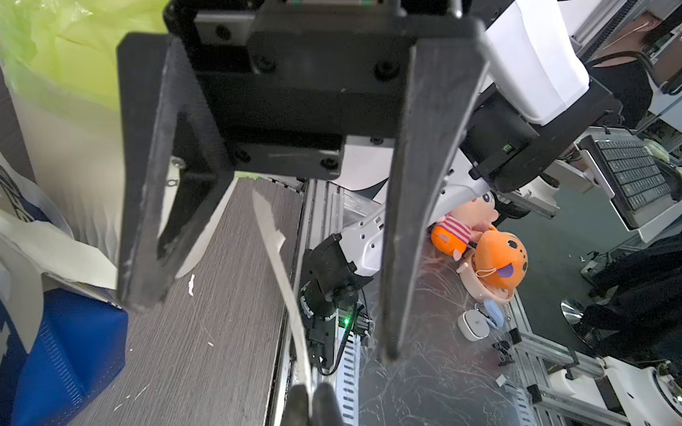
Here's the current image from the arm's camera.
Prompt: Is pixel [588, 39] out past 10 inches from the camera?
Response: yes

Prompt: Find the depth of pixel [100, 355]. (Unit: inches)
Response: 11.8 inches

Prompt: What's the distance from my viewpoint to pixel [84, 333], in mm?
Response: 273 millimeters

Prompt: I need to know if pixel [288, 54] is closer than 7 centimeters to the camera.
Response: no

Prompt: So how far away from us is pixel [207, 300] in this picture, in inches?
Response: 19.4 inches

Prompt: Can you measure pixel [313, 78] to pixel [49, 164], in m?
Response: 0.306 meters

